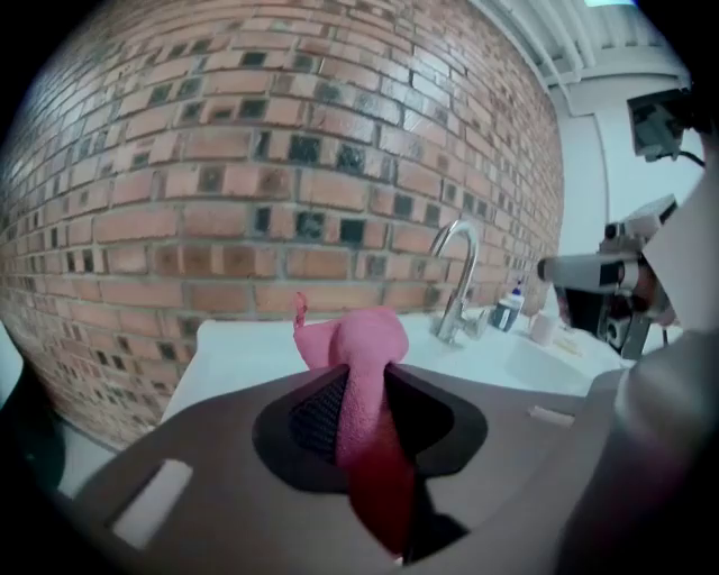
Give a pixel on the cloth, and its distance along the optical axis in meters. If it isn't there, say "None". x=354, y=343, 0.105 meters
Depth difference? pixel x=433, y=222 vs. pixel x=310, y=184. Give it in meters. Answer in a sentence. I'd say 0.103 meters.
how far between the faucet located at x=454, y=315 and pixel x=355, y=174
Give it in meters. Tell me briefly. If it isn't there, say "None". Around 0.349 meters, point to point.
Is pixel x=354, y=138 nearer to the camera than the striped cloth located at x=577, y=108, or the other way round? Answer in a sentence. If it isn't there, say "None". None
